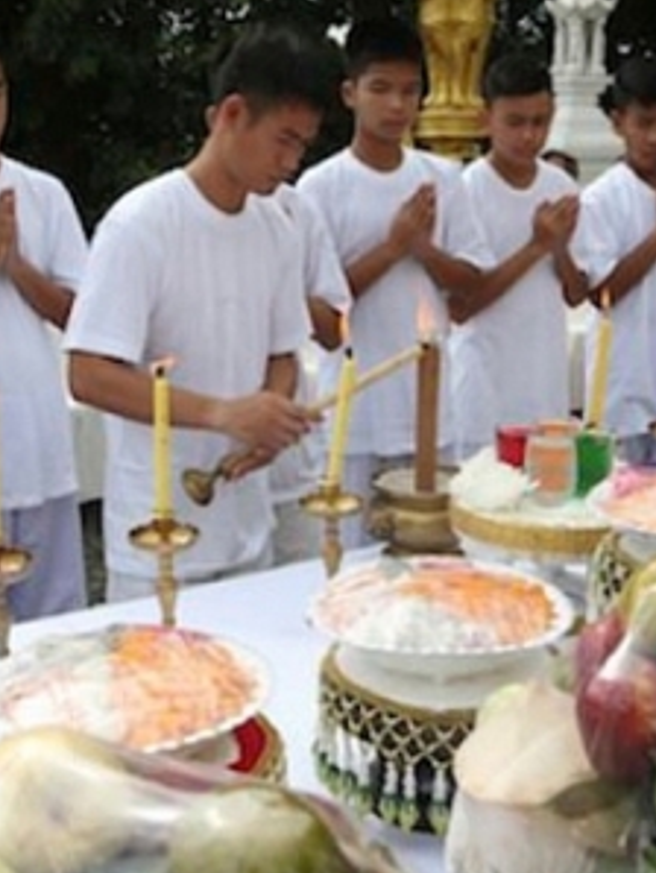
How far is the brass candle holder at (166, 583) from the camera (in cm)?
152.3
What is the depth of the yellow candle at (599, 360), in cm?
187.1
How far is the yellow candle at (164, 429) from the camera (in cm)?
153.4
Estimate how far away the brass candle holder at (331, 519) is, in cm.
162.2
